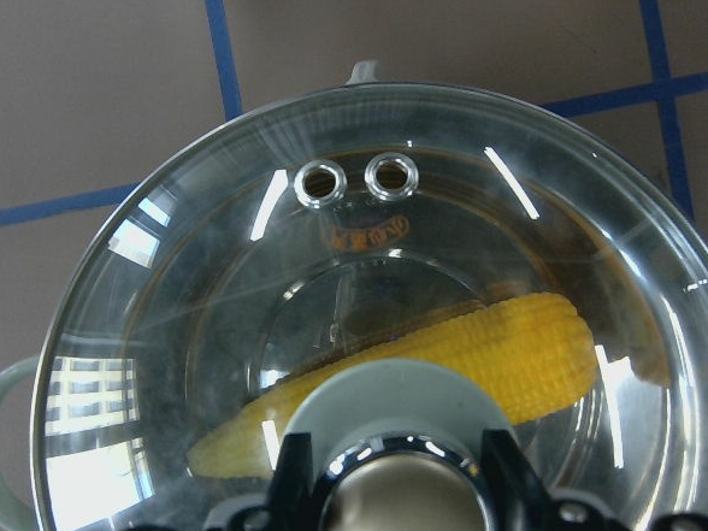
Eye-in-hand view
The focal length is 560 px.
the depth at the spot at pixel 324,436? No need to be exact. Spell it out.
one hundred forty-seven millimetres
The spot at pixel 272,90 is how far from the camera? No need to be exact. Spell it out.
three hundred fourteen millimetres
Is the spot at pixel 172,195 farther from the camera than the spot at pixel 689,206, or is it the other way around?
the spot at pixel 689,206
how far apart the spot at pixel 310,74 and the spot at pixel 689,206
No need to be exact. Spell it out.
two hundred twenty-four millimetres
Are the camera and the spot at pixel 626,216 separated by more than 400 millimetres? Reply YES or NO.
NO
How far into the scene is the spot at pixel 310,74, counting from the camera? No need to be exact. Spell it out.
three hundred twelve millimetres
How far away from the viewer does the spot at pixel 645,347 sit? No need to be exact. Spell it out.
two hundred five millimetres
